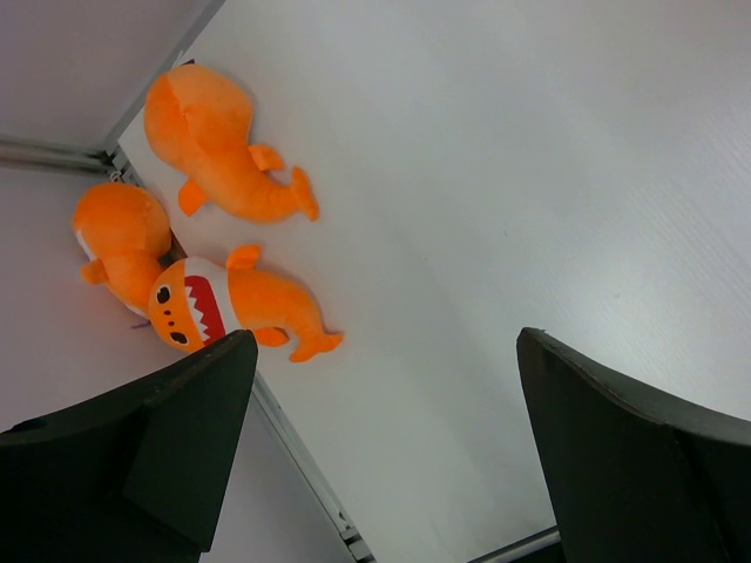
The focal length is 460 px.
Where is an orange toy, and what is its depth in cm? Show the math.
Location: (200, 112)
Edges: (159, 77), (266, 222)
Apparent size = sqrt((266 - 159)^2 + (222 - 77)^2) = 180 px
Real size: about 18.8 cm
Distance = focal length * real size / apparent size = 460 * 18.8 / 180 = 48.0 cm
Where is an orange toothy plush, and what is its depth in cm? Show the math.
Location: (121, 223)
Edges: (103, 283), (139, 188)
Apparent size = sqrt((139 - 103)^2 + (283 - 188)^2) = 102 px
Real size: about 12.8 cm
Distance = focal length * real size / apparent size = 460 * 12.8 / 102 = 57.7 cm
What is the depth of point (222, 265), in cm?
59.1
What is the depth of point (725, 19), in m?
0.368
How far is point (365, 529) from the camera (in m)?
0.554
